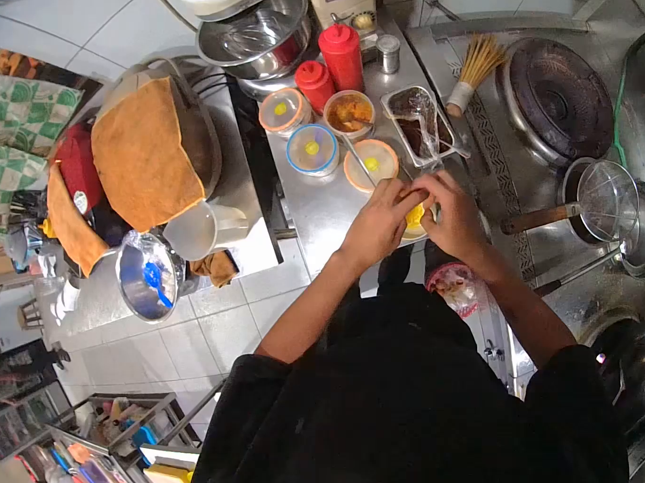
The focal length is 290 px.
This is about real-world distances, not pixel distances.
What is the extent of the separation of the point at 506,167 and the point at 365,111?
0.39 meters

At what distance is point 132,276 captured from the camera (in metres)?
0.67

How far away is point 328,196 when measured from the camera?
24.48 inches

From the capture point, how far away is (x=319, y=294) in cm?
42.8

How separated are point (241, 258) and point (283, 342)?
312 mm

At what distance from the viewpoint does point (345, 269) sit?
438 mm

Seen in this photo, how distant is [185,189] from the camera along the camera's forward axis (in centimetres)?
48.9

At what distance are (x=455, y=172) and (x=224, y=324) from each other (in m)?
1.43

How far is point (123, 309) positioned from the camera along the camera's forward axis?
75.2 centimetres

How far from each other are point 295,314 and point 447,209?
0.27 metres

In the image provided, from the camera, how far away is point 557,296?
605 mm

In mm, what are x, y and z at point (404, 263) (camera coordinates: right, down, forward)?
(388, 105, 1340)

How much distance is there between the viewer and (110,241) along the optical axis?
0.62 meters

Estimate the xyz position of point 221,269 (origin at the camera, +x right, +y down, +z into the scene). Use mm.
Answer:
(-236, 63, 651)

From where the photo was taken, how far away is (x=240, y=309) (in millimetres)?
1531

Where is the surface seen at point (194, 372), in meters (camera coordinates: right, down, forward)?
(-0.840, 0.831, 1.609)
